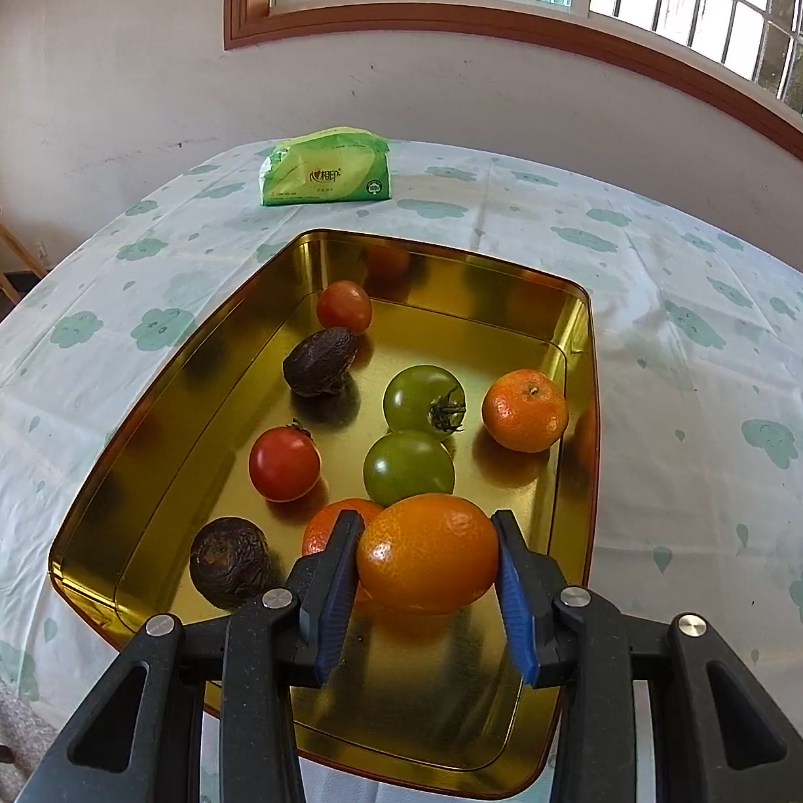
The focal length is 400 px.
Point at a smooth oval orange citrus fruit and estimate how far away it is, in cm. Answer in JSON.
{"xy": [428, 553], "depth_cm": 9.2}
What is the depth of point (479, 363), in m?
0.230
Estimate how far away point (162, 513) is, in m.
0.155
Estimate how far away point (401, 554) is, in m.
0.092
